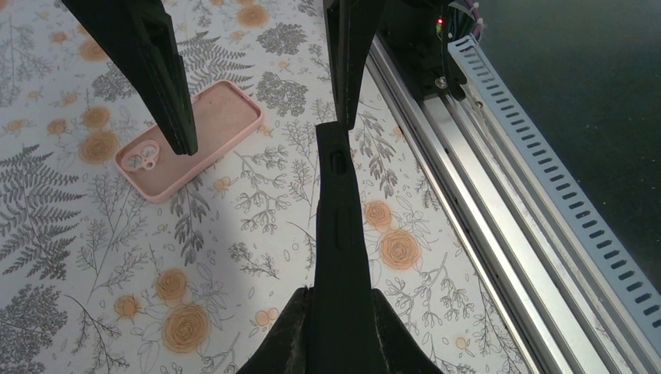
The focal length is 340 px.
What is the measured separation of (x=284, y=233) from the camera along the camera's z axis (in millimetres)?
326

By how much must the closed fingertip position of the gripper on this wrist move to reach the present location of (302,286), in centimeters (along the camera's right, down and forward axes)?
(-2.9, 5.7, 21.1)

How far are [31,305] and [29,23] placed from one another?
1.176 ft

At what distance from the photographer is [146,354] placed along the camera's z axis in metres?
0.28

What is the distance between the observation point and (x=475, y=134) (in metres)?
0.38

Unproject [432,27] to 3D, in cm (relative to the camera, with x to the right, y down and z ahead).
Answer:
(11.8, -18.6, 39.4)

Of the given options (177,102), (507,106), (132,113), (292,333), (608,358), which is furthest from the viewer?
(507,106)

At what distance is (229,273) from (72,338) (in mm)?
135

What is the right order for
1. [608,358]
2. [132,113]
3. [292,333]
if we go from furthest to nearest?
[132,113] > [608,358] > [292,333]

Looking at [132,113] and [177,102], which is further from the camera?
[132,113]

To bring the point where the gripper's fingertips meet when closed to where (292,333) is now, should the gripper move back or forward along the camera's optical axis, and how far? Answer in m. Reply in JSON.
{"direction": "back", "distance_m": 0.029}

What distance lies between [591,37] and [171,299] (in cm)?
60.5

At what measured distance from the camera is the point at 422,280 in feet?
1.03

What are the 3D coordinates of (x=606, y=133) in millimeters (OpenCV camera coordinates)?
(321, -61, 390)

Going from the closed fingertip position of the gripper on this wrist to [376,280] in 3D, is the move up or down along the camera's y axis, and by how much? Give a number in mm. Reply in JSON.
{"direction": "down", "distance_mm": 53}

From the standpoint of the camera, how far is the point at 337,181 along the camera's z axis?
0.12 m

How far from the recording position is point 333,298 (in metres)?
0.08

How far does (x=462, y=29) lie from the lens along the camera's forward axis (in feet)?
1.48

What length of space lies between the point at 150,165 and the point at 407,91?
0.983 feet

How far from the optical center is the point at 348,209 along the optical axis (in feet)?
0.34

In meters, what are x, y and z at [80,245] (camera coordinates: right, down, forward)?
(-0.234, 0.056, 0.311)

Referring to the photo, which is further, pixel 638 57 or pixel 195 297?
pixel 638 57

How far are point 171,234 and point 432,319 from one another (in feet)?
0.83

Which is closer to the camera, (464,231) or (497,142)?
(464,231)

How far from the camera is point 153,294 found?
0.30 m

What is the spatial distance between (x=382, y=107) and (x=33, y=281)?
0.38m

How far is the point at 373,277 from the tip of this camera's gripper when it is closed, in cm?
22.7
